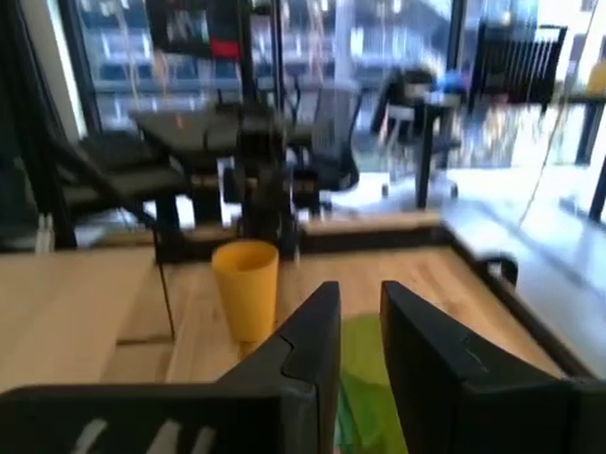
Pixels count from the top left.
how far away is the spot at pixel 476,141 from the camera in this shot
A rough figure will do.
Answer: 3.9 m
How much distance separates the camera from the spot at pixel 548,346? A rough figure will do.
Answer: 0.5 m
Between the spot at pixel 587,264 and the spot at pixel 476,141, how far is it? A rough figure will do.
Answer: 1.8 m
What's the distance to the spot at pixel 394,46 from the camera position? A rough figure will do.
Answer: 3.6 m
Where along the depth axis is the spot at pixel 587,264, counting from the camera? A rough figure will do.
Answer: 2.5 m
